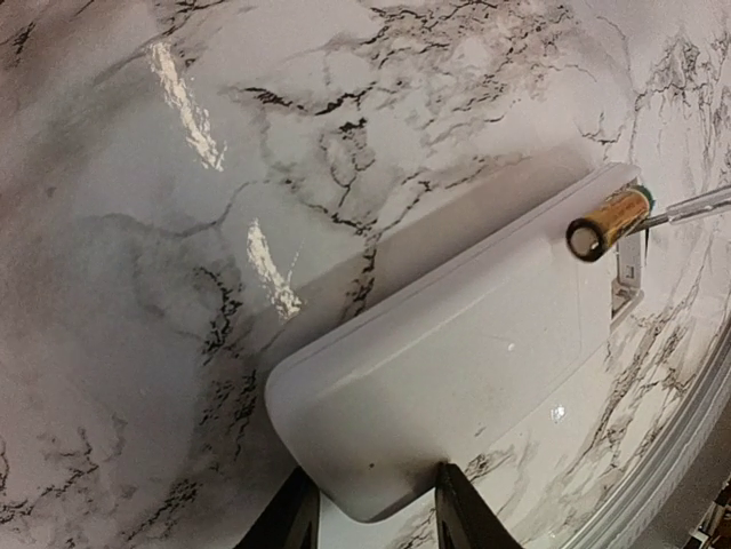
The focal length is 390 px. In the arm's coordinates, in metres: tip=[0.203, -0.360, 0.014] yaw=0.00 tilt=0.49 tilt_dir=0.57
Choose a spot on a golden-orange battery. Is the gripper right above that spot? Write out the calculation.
Golden-orange battery: pixel (592, 233)
Spot straight below the gripper: (376, 483)
Gap right in the image ≈ 0.051 m
Gap up in the image ≈ 0.065 m
Image right, in the arm's axes = (cos(yaw), sin(yaw)) = (cos(0.00), sin(0.00)) = (1.000, 0.000)
Image up, in the arm's axes = (-sin(yaw), cos(yaw)) = (0.000, 1.000)
Move = gap right × image right + gap up × image up = 0.051 × (1.000, 0.000) + 0.065 × (0.000, 1.000) = (0.051, 0.065) m
Target = tip + move = (0.203, -0.360) + (0.051, 0.065) = (0.254, -0.295) m
Length of the move = √(0.051² + 0.065²) = 0.083 m
Lined up (within 0.02 m)? 0.083 ≥ 0.02, so no
